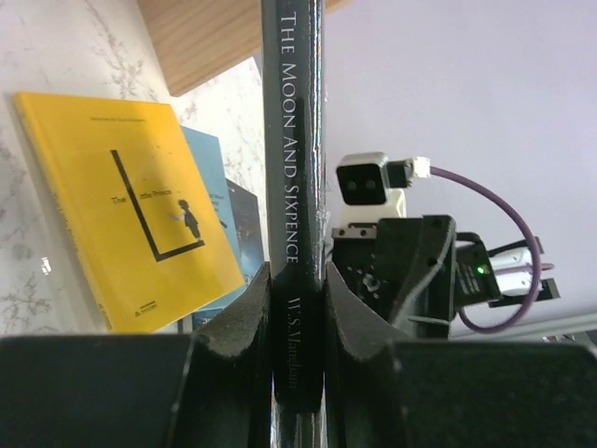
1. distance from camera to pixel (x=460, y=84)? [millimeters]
About 705 mm.
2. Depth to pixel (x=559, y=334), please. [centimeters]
Roughly 71.7 cm from the viewpoint.
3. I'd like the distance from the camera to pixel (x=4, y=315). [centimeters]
I'd say 23.8 cm.
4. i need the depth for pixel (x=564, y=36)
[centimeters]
Pixel (x=564, y=36) sits about 63.8 cm away.
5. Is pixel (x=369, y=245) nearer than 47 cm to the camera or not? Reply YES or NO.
YES
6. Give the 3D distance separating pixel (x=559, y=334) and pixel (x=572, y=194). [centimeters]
Looks like 27.7 cm.
